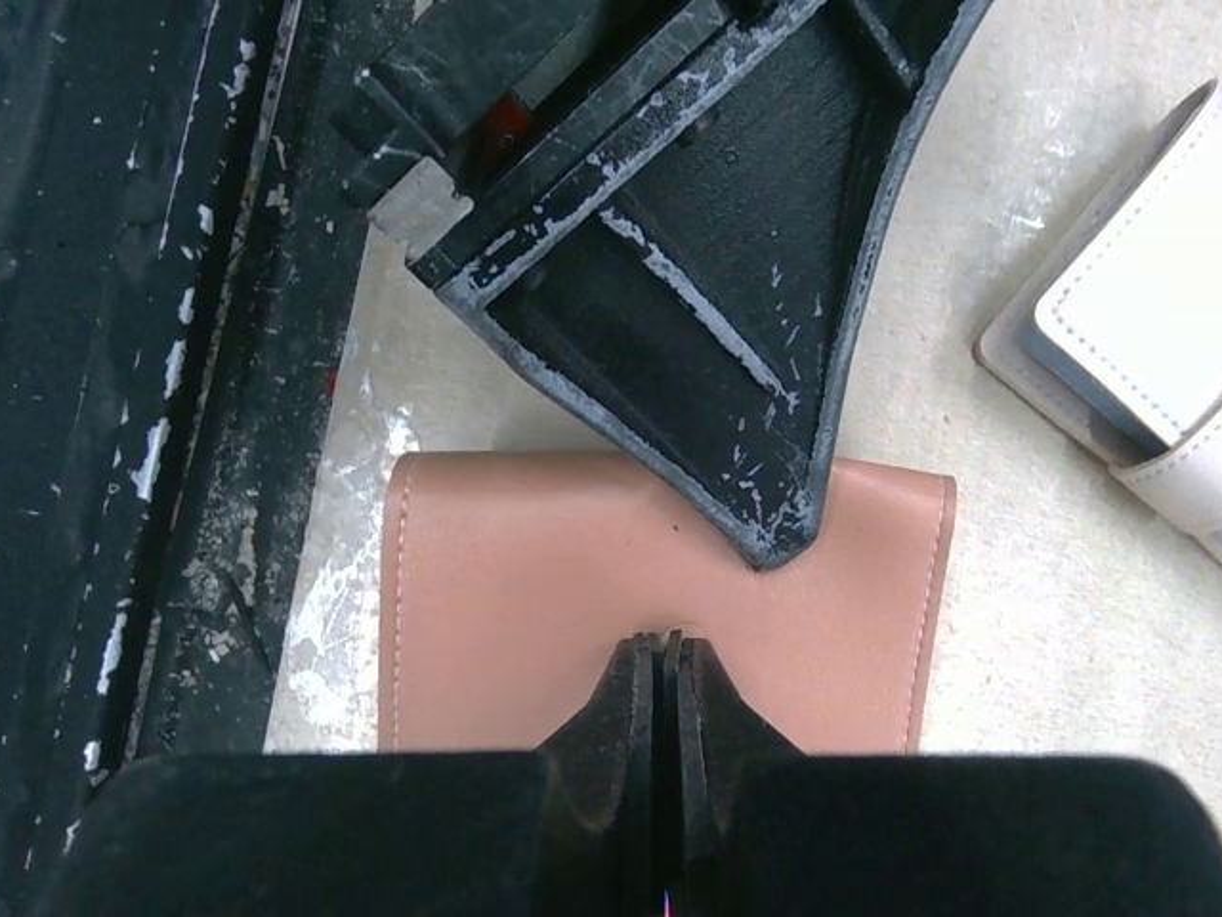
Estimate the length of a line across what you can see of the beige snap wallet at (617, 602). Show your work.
Actual span ~ 10.8 cm
Endpoints: (383, 600), (939, 605)
Span in pixels = sqrt((939 - 383)**2 + (605 - 600)**2) = 556 px
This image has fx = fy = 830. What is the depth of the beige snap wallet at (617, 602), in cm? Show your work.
Depth = focal length * actual span / span in pixels = 830 * 10.8 / 556 = 16.1 cm
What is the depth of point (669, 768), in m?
0.09
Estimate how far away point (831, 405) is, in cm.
13.6
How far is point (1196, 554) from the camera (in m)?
0.20
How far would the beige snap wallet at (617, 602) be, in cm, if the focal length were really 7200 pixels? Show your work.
Depth = focal length * actual span / span in pixels = 7200 * 10.8 / 556 = 139.9 cm
